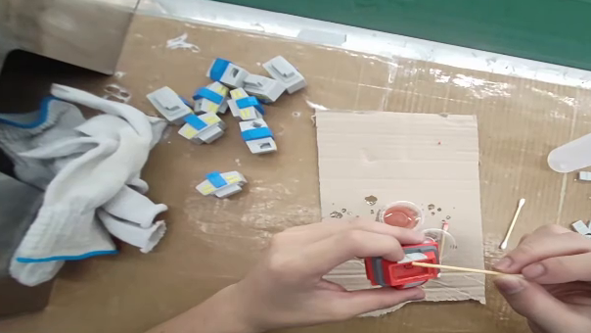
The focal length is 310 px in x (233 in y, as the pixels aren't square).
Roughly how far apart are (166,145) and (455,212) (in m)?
0.28

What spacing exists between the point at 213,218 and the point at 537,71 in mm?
383

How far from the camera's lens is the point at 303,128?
0.32 metres

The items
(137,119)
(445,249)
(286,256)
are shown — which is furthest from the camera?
(137,119)

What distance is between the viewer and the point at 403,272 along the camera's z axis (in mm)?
164

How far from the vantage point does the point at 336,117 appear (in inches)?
12.40

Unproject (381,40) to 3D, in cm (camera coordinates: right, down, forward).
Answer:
(8.8, -16.3, 34.4)

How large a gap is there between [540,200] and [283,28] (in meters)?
0.34

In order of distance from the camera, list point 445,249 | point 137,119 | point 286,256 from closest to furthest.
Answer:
point 286,256 → point 445,249 → point 137,119

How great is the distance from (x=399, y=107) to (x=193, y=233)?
0.25m

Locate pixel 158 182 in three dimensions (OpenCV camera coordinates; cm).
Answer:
(-11.7, 2.4, 33.1)

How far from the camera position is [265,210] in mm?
303

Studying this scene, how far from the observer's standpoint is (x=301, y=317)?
0.551 ft

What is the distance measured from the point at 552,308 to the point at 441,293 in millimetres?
144

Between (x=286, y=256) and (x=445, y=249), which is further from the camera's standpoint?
(x=445, y=249)

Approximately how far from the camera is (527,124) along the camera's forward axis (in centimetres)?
28.3

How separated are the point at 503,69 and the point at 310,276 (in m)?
0.34

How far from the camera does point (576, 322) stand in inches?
4.09

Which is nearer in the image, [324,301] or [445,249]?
[324,301]

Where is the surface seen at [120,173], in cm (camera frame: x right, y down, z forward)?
(-12.3, 1.3, 28.4)

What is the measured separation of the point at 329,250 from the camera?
0.15 m

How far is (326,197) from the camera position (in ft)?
0.96
